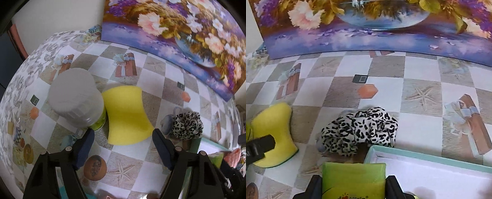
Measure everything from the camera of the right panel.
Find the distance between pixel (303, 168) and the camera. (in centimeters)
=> Roughly 20.2 centimeters
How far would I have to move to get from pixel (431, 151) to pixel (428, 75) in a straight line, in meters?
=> Roughly 0.133 meters
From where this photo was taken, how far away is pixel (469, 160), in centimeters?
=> Roughly 17.5 centimeters
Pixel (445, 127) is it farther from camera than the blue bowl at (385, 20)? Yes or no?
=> No
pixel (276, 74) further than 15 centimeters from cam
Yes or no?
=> Yes
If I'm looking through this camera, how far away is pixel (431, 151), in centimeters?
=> Roughly 19.1 centimeters
